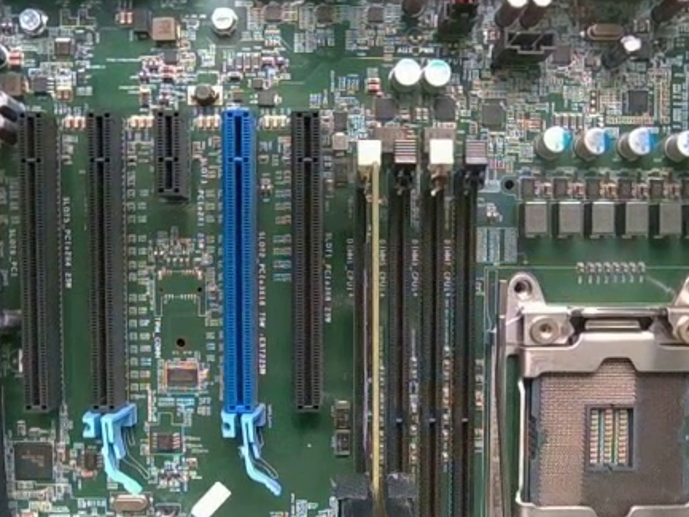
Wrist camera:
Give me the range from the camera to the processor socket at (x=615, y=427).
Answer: 195 millimetres from the camera.
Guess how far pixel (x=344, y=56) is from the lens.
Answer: The camera is 197 millimetres from pixel (x=344, y=56).
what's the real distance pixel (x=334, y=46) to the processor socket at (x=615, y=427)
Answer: I get 148 millimetres.
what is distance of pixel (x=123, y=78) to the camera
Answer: 195 millimetres or so.
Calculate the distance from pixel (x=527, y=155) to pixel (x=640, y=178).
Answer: About 37 millimetres, straight-line.
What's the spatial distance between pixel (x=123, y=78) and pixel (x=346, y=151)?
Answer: Approximately 72 millimetres.
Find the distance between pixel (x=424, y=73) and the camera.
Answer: I'd say 191 millimetres.
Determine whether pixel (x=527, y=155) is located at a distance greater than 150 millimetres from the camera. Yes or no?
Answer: Yes
